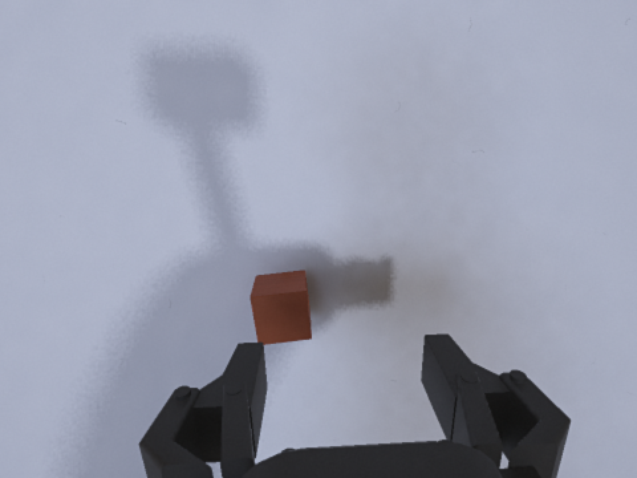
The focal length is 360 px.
Q: Check: the cube located at (x=282, y=307) nearer than 9 cm to camera?
A: No.
Q: distance camera point (x=51, y=92)
Measure in cm. Roughly is fine.
A: Approximately 18 cm.
Q: What's the camera depth reading for point (x=414, y=295), in cm? Roughly is fine.
A: Approximately 23 cm.
Q: what is distance of point (x=128, y=118) to the camera
Measure in cm. Roughly is fine.
A: Approximately 19 cm.
